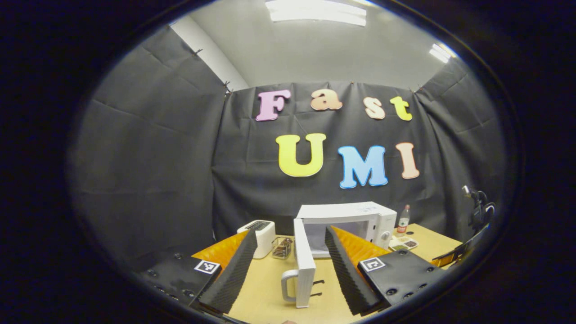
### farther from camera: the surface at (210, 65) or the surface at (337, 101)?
the surface at (210, 65)

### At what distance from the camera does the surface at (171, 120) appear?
roughly 63.9 cm

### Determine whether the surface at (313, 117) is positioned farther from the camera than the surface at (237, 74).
no

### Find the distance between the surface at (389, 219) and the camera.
roughly 46.3 cm

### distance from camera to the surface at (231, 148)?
roughly 104.9 cm

